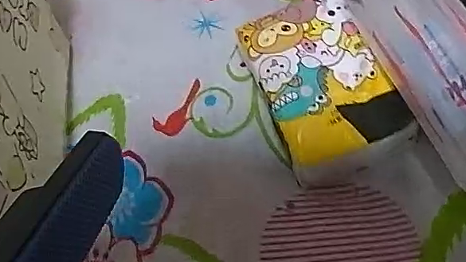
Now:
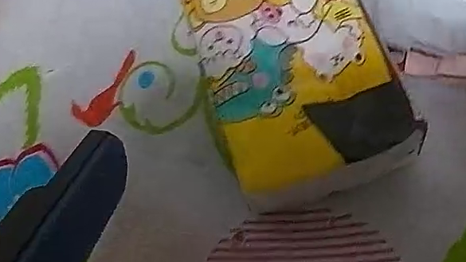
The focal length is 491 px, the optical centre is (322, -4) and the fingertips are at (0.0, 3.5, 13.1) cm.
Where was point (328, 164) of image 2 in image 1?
[356, 144]
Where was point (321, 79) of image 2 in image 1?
[347, 89]
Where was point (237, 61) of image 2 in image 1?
[288, 79]
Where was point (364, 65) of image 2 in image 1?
[376, 79]
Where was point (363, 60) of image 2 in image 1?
[375, 75]
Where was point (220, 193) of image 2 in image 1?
[274, 175]
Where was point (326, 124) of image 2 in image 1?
[353, 118]
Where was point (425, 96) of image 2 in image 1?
[420, 103]
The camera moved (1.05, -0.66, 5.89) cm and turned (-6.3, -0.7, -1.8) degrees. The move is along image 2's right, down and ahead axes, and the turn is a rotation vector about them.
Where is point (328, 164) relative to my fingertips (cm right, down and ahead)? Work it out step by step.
In image 1: (356, 144)
Lens distortion: small
With the camera's turn undone = (356, 144) rotated by (6.3, 0.7, 1.8) degrees = (357, 88)
Shift in y = 88 - 164 = -76 px
Pixels from centre = 88 - (-4) = 92 px
Depth = (focal length × move down - pixels from centre × move ahead) / shift = (491 × (-0.66) - 92 × 5.89) / (-76) = (-324.06 - 541.88) / (-76) = -865.94 / (-76) = 11.4 cm
Right of the camera ≈ 0.1 cm
Down from the camera ≈ 4.1 cm
Offset = (right, down, depth) - fingertips = (0.1, 4.1, 11.4) - (0.0, 3.5, 13.1) = (0.1, 0.6, -1.7) cm
Between the fingers? yes
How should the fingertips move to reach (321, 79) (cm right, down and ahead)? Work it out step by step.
In image 1: (347, 89)
Lens distortion: small
With the camera's turn undone = (347, 89) rotated by (6.3, 0.7, 1.8) degrees = (351, 35)
Shift in y = 35 - 79 = -44 px
Pixels from centre = 35 - (-4) = 39 px
Depth = (focal length × move down - pixels from centre × move ahead) / shift = (491 × (-0.66) - 39 × 5.89) / (-44) = (-324.06 - 229.71) / (-44) = -553.77 / (-44) = 12.6 cm
Right of the camera = (x - centre x) × depth / focal length = (321 - 322) × 12.6 / 491 = 0.0 cm
Down from the camera = (y - centre y) × depth / focal length = (79 - (-4)) × 12.6 / 491 = 2.1 cm
Offset = (right, down, depth) - fingertips = (0.0, 2.1, 12.6) - (0.0, 3.5, 13.1) = (0.0, -1.4, -0.5) cm
Between the fingers? maybe
